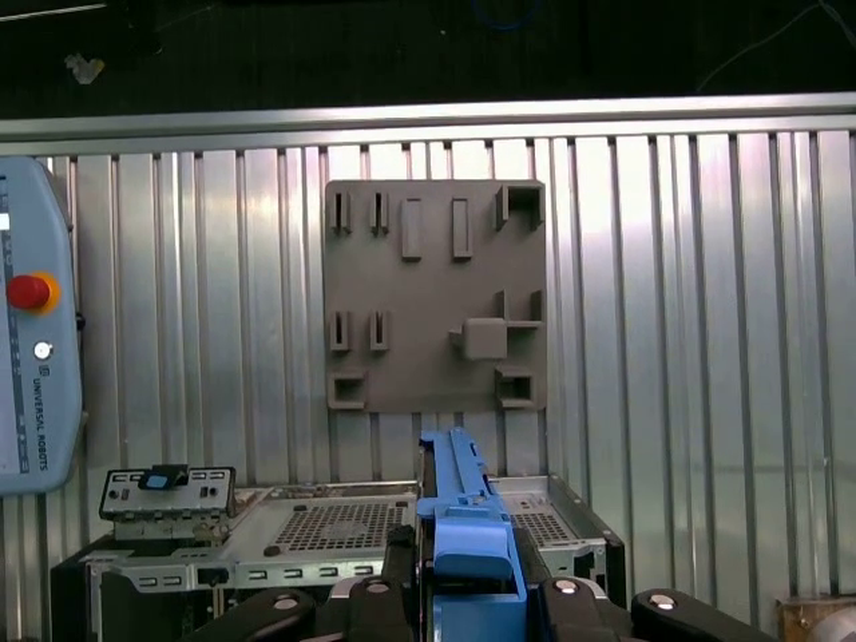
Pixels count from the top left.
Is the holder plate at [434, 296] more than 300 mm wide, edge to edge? Nope
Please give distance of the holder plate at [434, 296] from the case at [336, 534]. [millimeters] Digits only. 224
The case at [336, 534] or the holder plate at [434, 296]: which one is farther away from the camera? holder plate
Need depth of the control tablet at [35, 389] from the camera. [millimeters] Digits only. 452
